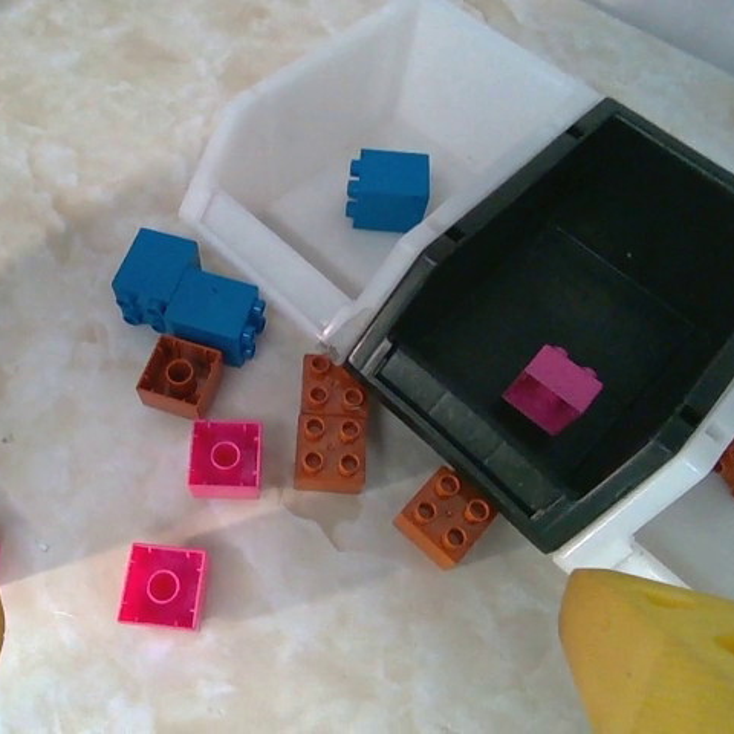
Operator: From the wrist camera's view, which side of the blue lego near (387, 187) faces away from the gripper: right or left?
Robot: Right.
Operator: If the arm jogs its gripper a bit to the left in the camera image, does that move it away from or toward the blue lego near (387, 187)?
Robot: Away from.
